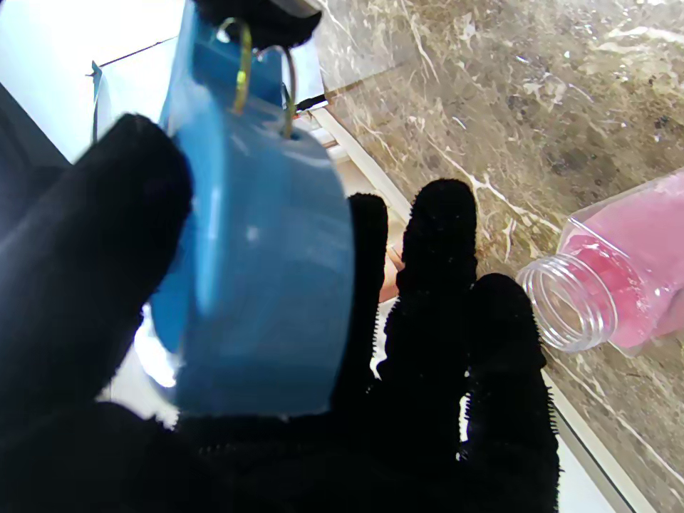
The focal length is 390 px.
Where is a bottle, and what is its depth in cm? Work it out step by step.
Pixel: (636, 278)
Edge pixels: (618, 194), (675, 332)
Size in pixels = √((675 − 618)² + (332 − 194)²) = 149 px
Real size ≈ 7.0 cm
Distance = focal length × real size ÷ size in pixels = 390 × 7.0 ÷ 149 = 18.3 cm
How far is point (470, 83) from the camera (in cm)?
38.2
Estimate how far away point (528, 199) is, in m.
0.371
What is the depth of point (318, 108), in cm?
95.4
